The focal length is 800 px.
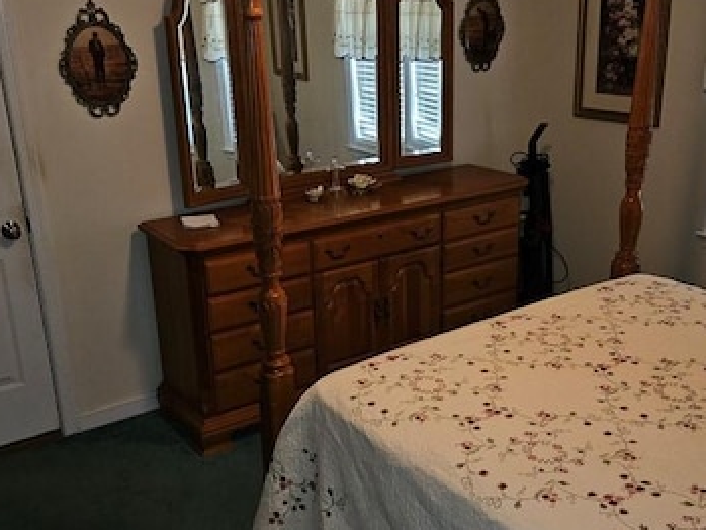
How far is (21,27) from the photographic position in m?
2.89

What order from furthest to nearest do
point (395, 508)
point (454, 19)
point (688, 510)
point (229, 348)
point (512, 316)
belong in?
point (454, 19) > point (229, 348) > point (512, 316) > point (395, 508) > point (688, 510)

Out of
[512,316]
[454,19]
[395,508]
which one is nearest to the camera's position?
[395,508]

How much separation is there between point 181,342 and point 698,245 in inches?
92.0

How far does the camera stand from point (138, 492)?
2914 mm

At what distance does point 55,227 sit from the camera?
3103 millimetres

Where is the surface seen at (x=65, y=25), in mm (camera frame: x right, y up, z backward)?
(-1040, 865, -2965)

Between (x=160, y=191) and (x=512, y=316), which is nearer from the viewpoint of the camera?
(x=512, y=316)

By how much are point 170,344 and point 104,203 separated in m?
0.63

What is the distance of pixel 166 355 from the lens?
11.1 feet

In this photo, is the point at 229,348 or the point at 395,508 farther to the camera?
the point at 229,348

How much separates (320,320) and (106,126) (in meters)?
1.14

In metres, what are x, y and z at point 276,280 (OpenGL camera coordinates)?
(-0.21, -0.04, -2.16)

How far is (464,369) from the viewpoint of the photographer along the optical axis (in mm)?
2144

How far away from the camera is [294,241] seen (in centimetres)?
317

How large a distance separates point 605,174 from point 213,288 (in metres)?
2.14

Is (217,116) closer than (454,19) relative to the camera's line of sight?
Yes

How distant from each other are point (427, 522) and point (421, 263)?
6.57 ft

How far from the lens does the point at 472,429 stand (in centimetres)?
183

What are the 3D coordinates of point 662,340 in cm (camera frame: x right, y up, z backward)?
(90, -22, -229)

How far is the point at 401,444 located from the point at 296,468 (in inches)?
16.5

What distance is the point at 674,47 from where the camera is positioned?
357 centimetres

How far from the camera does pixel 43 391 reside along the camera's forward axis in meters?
3.24
